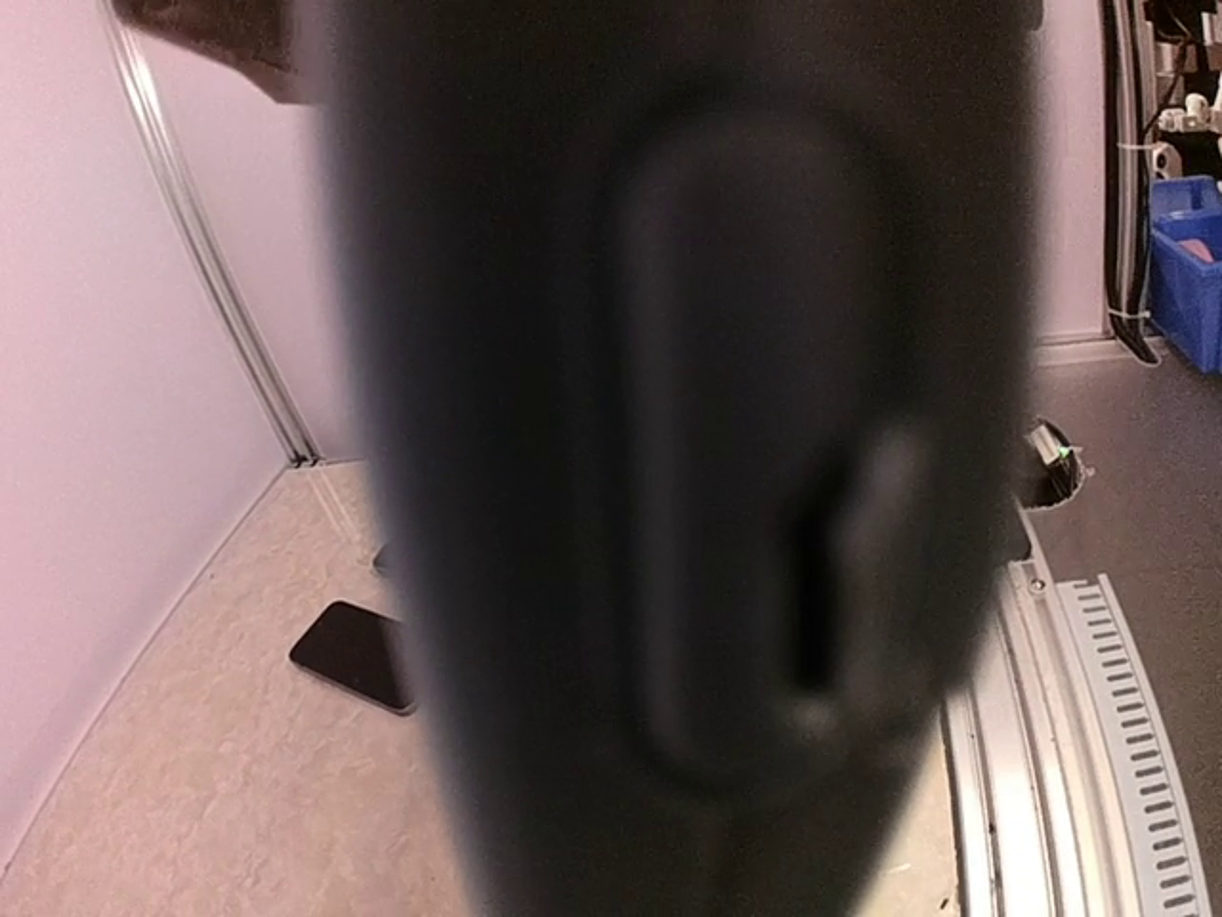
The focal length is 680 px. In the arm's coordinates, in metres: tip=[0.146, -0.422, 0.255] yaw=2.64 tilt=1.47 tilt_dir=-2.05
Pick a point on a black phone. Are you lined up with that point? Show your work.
Black phone: pixel (354, 656)
Where the gripper would land if lowered vertically: below the picture
Gap right in the picture ~ -0.266 m
Gap up in the picture ~ 0.279 m
Picture right, in the arm's axes = (cos(yaw), sin(yaw)) = (cos(2.64), sin(2.64)) = (-0.877, 0.481)
Picture up, in the arm's axes = (-sin(yaw), cos(yaw)) = (-0.481, -0.877)
Move = gap right * picture right + gap up * picture up = -0.266 * (-0.877, 0.481) + 0.279 * (-0.481, -0.877) = (0.099, -0.373) m
New position = tip + move = (0.146, -0.422) + (0.099, -0.373) = (0.245, -0.795) m
Distance to move = sqrt(0.099**2 + (-0.373)**2) = 0.386 m
Lined up (within 0.02 m)? 0.386 >= 0.02, so no
